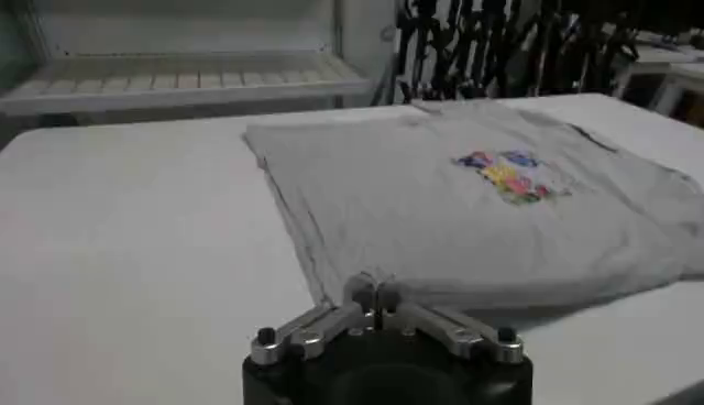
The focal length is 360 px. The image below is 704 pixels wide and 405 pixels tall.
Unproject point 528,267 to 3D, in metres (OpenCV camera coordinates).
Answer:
(0.174, 0.060, 0.357)

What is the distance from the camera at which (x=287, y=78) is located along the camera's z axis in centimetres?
105.8

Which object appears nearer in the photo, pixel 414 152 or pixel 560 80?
pixel 414 152

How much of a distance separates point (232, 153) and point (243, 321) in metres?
0.300

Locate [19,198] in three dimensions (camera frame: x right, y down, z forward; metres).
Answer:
(-0.373, -0.010, 0.403)

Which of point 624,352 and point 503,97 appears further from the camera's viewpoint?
point 503,97

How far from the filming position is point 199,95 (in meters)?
0.933

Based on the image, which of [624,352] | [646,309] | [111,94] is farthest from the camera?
[111,94]

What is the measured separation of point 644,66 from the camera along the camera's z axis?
144.5 cm

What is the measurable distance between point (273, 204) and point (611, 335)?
0.351 metres

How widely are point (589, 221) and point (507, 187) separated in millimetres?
102

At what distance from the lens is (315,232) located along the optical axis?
38.4 cm

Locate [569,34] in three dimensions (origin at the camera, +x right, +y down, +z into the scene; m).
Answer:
(0.878, -0.700, 1.460)

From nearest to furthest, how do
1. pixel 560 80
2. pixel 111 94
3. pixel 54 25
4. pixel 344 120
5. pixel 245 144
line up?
pixel 245 144, pixel 344 120, pixel 111 94, pixel 54 25, pixel 560 80

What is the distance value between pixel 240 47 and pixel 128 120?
447 mm

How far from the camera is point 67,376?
0.245 meters

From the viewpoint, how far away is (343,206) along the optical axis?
42.7 cm

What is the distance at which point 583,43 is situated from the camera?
4.595ft

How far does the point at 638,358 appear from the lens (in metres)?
0.283

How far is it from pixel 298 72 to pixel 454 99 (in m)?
0.619

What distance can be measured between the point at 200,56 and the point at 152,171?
87.0 cm

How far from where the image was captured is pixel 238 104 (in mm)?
1301

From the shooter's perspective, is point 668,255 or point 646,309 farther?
point 668,255
